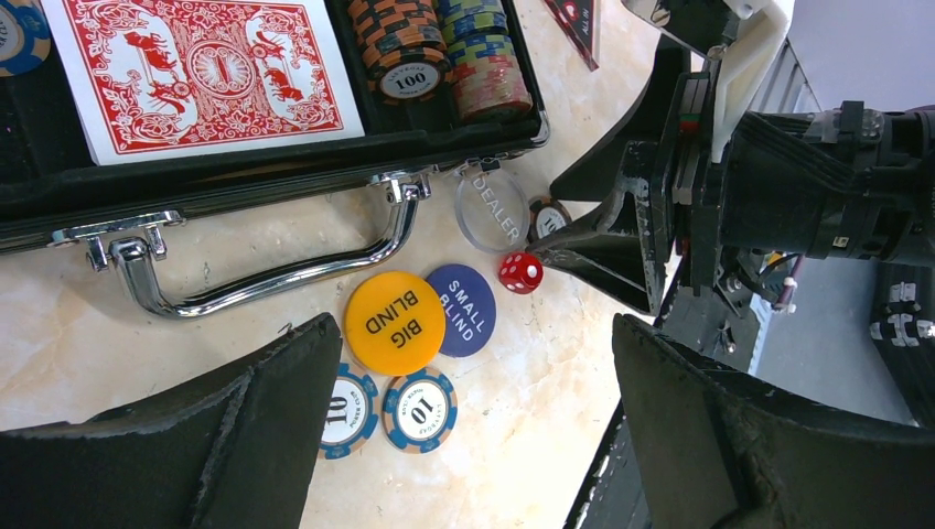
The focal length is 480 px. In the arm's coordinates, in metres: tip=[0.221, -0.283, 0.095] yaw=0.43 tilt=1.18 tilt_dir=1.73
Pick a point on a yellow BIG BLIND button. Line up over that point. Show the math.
Yellow BIG BLIND button: at (394, 314)
Spot straight below the gripper: (377, 342)
Gap right in the image ≈ 0.007 m
Gap up in the image ≈ 0.012 m
Image right, in the arm's axes = (cos(yaw), sin(yaw)) = (cos(0.43), sin(0.43)) = (0.909, 0.417)
Image up, in the arm's axes = (-sin(yaw), cos(yaw)) = (-0.417, 0.909)
Move = gap right × image right + gap up × image up = 0.007 × (0.909, 0.417) + 0.012 × (-0.417, 0.909) = (0.001, 0.014) m
New position = tip + move = (0.221, -0.283) + (0.001, 0.014) = (0.222, -0.269) m
Distance to move = √(0.001² + 0.014²) = 0.014 m
Lined up before moving (within 0.02 m)? 0.014 < 0.02, so yes
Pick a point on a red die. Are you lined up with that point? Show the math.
Red die: at (520, 269)
Spot straight below the gripper: (377, 342)
Gap right in the image ≈ 0.077 m
Gap up in the image ≈ 0.042 m
Image right, in the arm's axes = (cos(yaw), sin(yaw)) = (cos(0.43), sin(0.43)) = (0.909, 0.417)
Image up, in the arm's axes = (-sin(yaw), cos(yaw)) = (-0.417, 0.909)
Move = gap right × image right + gap up × image up = 0.077 × (0.909, 0.417) + 0.042 × (-0.417, 0.909) = (0.052, 0.070) m
New position = tip + move = (0.221, -0.283) + (0.052, 0.070) = (0.273, -0.213) m
Distance to move = √(0.052² + 0.070²) = 0.087 m
Lined up (within 0.02 m)? 0.087 ≥ 0.02, so no
